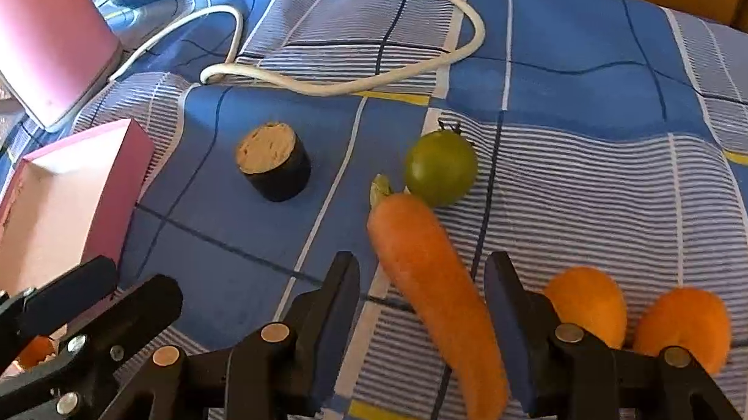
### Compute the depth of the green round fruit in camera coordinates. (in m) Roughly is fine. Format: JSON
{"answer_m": 0.16}

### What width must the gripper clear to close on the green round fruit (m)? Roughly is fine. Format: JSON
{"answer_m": 0.03}

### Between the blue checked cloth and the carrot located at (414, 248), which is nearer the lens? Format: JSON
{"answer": "carrot"}

